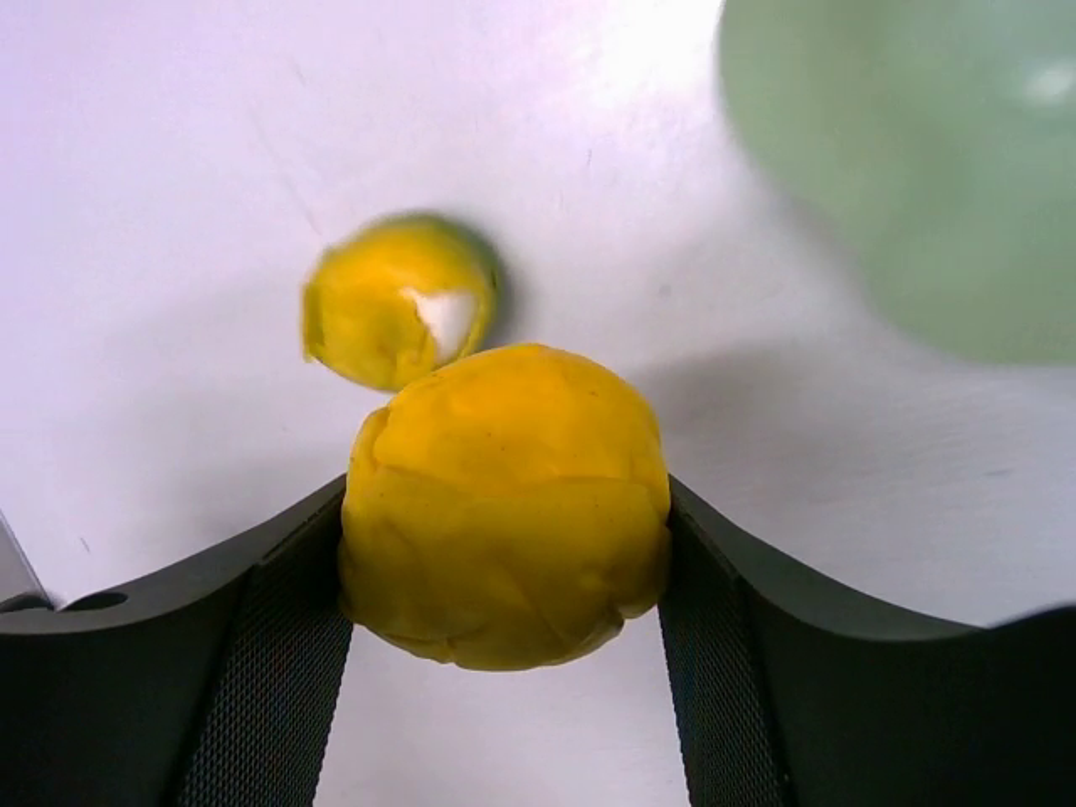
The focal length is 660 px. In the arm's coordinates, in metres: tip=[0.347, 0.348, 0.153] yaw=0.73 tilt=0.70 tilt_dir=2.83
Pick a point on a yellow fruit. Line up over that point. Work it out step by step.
Yellow fruit: at (506, 542)
Where the gripper would land: (654, 364)
Offset right in the picture ≈ 0.020 m, ignoring height (the point only appears left of the landing spot because of the viewpoint)
Offset up in the picture ≈ 0.010 m, ignoring height (the point only appears below the landing spot because of the viewpoint)
Picture right, in the arm's axes = (cos(yaw), sin(yaw)) = (cos(0.73), sin(0.73)) = (0.745, 0.667)
Picture up, in the arm's axes = (-sin(yaw), cos(yaw)) = (-0.667, 0.745)
Move = offset right × picture right + offset up × picture up = 0.020 × (0.745, 0.667) + 0.010 × (-0.667, 0.745) = (0.008, 0.021) m
Target = tip + move = (0.347, 0.348) + (0.008, 0.021) = (0.355, 0.369) m
Length of the move = √(0.008² + 0.021²) = 0.022 m
Already lined up (within 0.02 m)? 0.022 ≥ 0.02, so no
